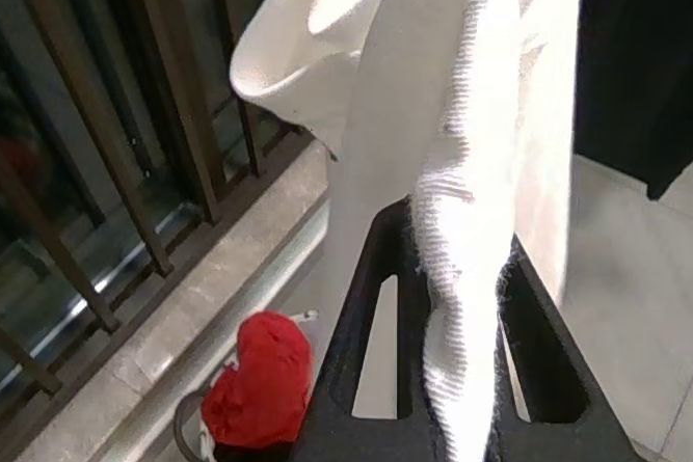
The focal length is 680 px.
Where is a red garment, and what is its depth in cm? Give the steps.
Location: (255, 406)
Endpoints: (236, 446), (296, 325)
Apparent span = √((296 − 236)² + (446 − 325)²) = 135 px
Real span ≈ 19.2 cm
Depth = focal length × real span / apparent span = 680 × 19.2 / 135 = 96.7 cm
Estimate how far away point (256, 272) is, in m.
1.168
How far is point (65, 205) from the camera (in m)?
0.908
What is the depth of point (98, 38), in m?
0.812
